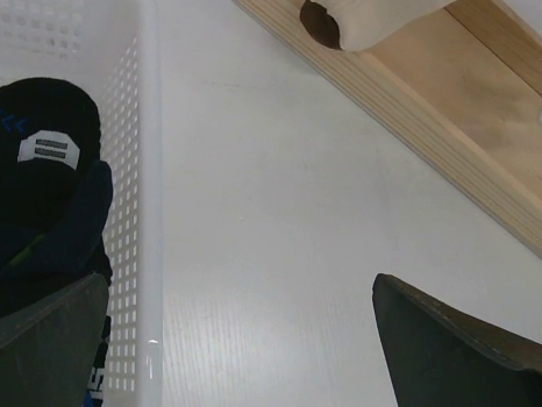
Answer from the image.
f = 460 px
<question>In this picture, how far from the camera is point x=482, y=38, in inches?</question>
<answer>It's 25.1 inches away.</answer>
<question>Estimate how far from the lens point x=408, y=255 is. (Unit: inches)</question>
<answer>Roughly 19.1 inches from the viewpoint.</answer>
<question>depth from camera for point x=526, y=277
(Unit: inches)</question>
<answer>Looks like 21.5 inches.</answer>
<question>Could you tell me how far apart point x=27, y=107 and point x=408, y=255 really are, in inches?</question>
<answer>That's roughly 15.0 inches.</answer>
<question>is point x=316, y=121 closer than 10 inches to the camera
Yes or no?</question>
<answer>No.</answer>
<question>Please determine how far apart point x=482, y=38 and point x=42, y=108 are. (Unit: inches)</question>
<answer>22.1 inches or so.</answer>
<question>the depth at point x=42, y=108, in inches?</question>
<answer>The depth is 13.5 inches.</answer>
